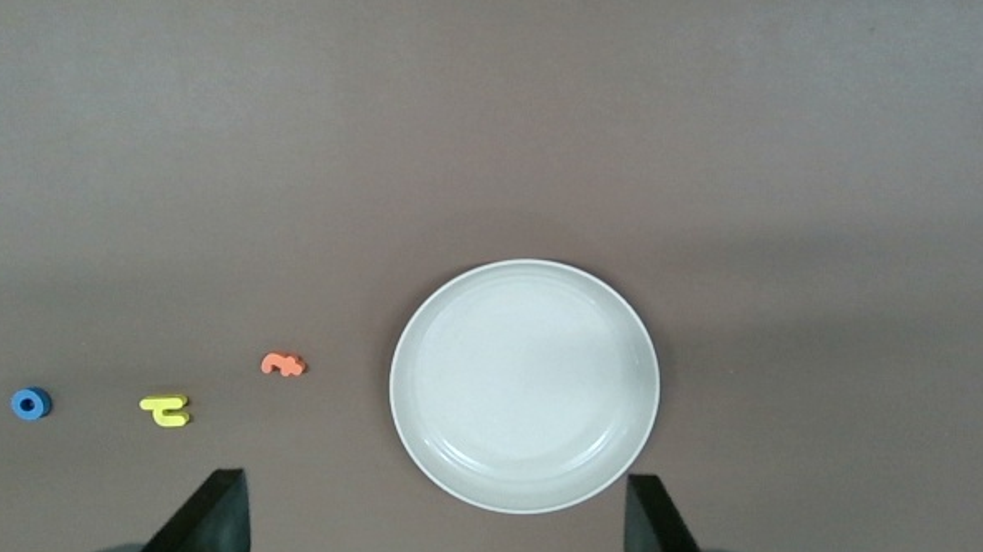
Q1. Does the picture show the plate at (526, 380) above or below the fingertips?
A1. Above.

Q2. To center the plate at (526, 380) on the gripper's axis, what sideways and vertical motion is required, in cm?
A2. Right 4.6 cm; down 7.4 cm.

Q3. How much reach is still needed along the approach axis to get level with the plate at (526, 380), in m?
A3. 0.320 m.

